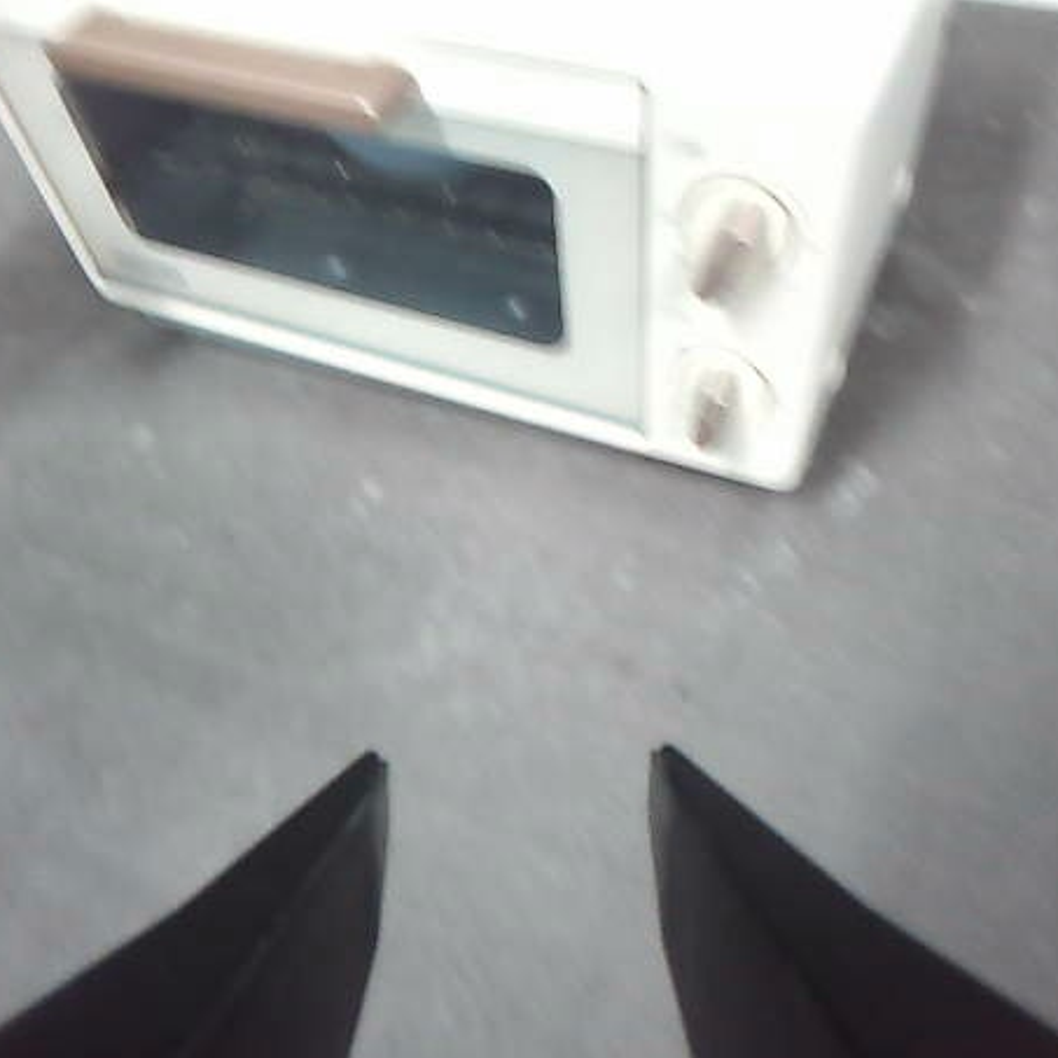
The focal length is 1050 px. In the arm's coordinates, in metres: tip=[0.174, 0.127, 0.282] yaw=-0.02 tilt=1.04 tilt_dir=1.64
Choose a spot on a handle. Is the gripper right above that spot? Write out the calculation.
Handle: pixel (332, 92)
Going straight down, the gripper lands: below the image
Gap right in the image ≈ -0.068 m
Gap up in the image ≈ 0.269 m
Image right, in the arm's axes = (cos(yaw), sin(yaw)) = (cos(-0.02), sin(-0.02)) = (1.000, -0.020)
Image up, in the arm's axes = (-sin(yaw), cos(yaw)) = (0.020, 1.000)
Move = gap right · image right + gap up · image up = -0.068 · (1.000, -0.020) + 0.269 · (0.020, 1.000) = (-0.063, 0.270) m
Target = tip + move = (0.174, 0.127) + (-0.063, 0.270) = (0.111, 0.397) m
Length of the move = √((-0.063)² + 0.270²) = 0.277 m
Lined up (within 0.02 m)? 0.277 ≥ 0.02, so no
